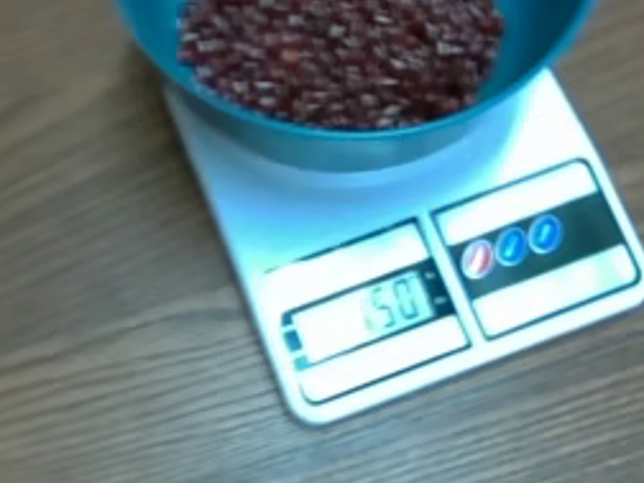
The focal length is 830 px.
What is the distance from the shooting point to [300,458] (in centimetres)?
32.1

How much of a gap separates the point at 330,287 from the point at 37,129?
155 millimetres

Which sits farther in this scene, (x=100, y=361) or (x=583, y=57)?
(x=583, y=57)

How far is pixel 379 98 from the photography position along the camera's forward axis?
318 millimetres

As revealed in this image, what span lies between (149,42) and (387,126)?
0.093 metres

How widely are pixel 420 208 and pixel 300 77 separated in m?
0.070

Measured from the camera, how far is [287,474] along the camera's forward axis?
31.9 centimetres

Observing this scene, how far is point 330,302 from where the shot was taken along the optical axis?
326 millimetres

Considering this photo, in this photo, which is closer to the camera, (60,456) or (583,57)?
(60,456)

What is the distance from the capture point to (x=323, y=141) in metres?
0.260

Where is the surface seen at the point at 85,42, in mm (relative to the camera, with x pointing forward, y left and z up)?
(387, 112, 94)

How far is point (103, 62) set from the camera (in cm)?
38.3

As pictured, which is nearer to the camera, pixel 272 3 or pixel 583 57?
pixel 272 3

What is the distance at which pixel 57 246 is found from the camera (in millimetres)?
348

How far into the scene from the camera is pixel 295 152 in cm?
28.1

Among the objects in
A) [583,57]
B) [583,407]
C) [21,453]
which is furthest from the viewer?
[583,57]

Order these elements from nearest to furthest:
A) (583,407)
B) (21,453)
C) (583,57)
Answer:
(21,453) < (583,407) < (583,57)

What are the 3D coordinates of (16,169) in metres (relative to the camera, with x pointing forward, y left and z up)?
(0.360, 0.137, 0.032)

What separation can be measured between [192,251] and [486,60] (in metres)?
0.139

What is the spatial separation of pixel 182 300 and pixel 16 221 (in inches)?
3.26

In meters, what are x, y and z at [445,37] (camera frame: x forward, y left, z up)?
(0.328, -0.045, 0.077)

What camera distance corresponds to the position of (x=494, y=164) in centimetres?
34.7

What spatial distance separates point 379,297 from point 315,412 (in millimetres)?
51
